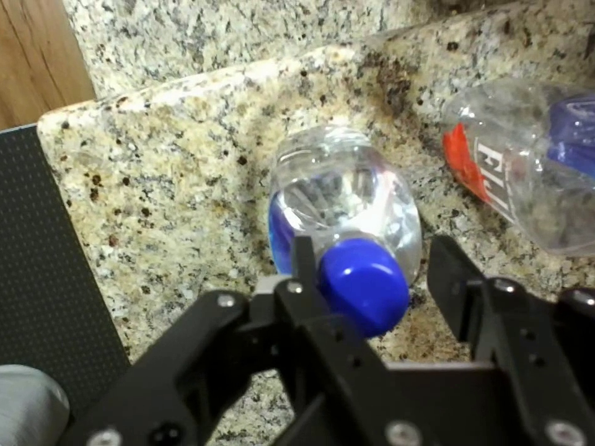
[request] How far does the camera sit from the point at (106, 140)?
a: 198 millimetres
b: 304 millimetres
[reply] b
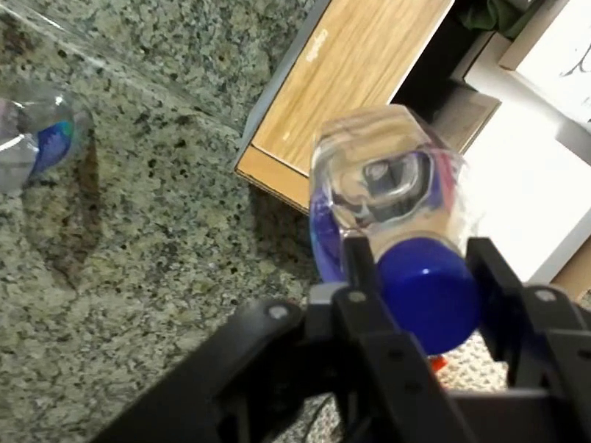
[request] How far does the camera sit from the point at (478, 282)?
a: 77 millimetres
b: 154 millimetres
[reply] b
